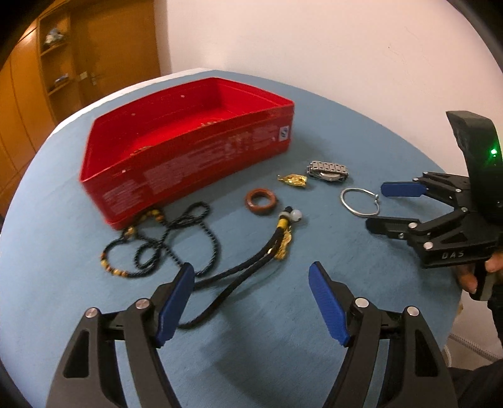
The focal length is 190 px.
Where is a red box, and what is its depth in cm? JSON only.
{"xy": [172, 142], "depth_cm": 14.4}
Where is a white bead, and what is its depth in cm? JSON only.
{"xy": [295, 214], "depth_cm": 16.2}
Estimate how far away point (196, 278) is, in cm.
13.4
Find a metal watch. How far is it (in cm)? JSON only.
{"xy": [323, 170], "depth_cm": 20.4}
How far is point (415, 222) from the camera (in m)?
0.115
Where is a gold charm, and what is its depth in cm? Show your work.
Location: (297, 180)
Opposite edges: (277, 177), (306, 181)
Size in pixels = sqrt((306 - 277)^2 + (181 - 177)^2) = 29 px
Physical size ≈ 3.1 cm
Depth = focal length * physical size / size in pixels = 190 * 3.1 / 29 = 20.3 cm
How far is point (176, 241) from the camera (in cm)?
15.5
